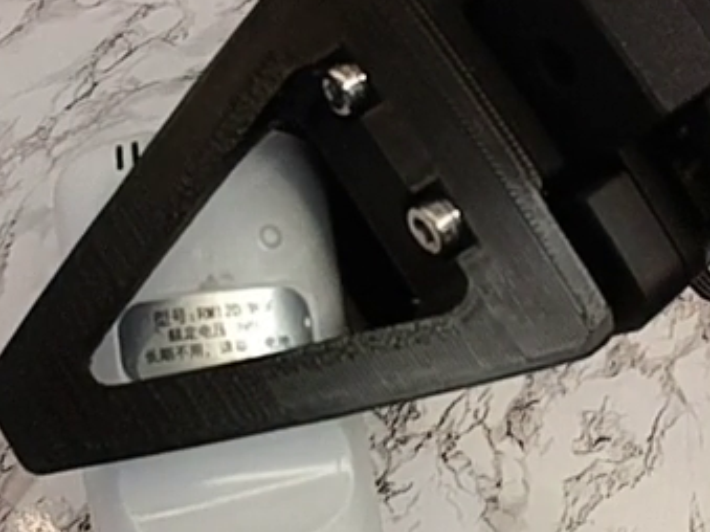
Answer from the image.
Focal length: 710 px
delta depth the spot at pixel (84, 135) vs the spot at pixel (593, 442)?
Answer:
0.088m.
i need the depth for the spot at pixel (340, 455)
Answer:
0.098m.
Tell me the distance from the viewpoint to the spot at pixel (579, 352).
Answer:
0.086m.
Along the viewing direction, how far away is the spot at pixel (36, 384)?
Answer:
0.085m.
